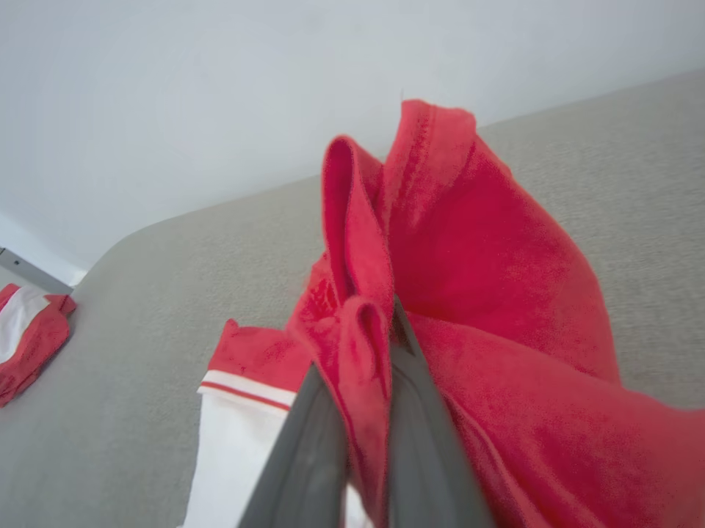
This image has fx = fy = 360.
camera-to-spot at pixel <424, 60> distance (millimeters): 478
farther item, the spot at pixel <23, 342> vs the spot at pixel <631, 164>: spot at pixel <23, 342>
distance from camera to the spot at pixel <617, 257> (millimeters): 199
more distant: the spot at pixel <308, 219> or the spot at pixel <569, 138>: spot at pixel <308, 219>
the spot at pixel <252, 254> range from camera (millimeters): 392
